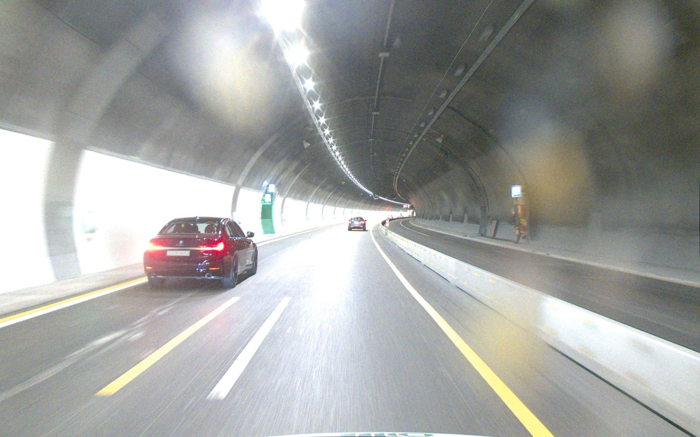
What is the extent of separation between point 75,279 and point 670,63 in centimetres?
1553

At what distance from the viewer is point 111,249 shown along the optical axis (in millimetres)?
16544

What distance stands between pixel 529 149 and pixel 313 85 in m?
11.2

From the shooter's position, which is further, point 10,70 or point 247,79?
point 247,79

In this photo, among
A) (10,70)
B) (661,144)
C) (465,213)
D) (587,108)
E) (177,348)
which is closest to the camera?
(177,348)

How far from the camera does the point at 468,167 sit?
146ft

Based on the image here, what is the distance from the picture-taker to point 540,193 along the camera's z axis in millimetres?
31138

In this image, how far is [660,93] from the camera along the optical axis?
1660cm

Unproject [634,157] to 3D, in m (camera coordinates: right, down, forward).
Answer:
(9.50, -1.88, 20.09)

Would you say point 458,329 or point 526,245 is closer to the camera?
point 458,329

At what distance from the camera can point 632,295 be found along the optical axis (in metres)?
11.9

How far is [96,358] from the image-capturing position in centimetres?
624

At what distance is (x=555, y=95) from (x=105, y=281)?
55.8 feet

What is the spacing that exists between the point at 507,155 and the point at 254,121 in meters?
14.4

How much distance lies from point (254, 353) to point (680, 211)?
15.8m

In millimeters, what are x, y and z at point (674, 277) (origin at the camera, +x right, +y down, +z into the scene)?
(8301, 1554, 15333)

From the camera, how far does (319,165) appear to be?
59551mm

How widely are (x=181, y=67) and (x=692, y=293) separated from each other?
14.0 meters

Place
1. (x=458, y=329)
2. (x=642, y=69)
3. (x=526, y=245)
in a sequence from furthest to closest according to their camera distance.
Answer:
(x=526, y=245), (x=642, y=69), (x=458, y=329)

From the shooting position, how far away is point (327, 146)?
49.6 metres

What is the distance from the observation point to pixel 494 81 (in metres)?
25.2

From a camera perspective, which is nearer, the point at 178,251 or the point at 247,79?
the point at 178,251

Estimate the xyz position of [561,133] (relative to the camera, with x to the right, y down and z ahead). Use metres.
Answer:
(8.61, -3.27, 24.65)
